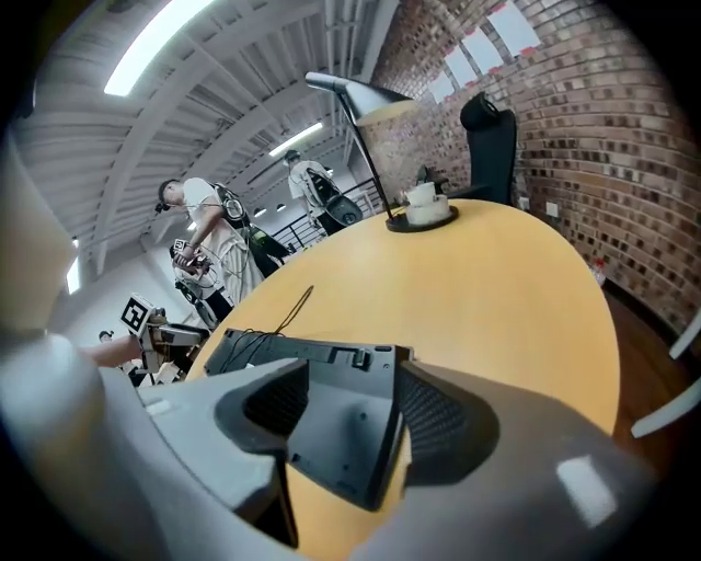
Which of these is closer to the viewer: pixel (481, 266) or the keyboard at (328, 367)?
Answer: the keyboard at (328, 367)
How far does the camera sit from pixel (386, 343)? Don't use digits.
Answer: seven inches
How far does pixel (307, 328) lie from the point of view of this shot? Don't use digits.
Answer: eleven inches
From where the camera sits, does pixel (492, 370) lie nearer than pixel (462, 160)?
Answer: yes
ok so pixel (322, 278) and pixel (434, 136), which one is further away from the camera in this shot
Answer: pixel (434, 136)
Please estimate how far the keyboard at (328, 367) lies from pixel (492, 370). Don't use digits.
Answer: six inches
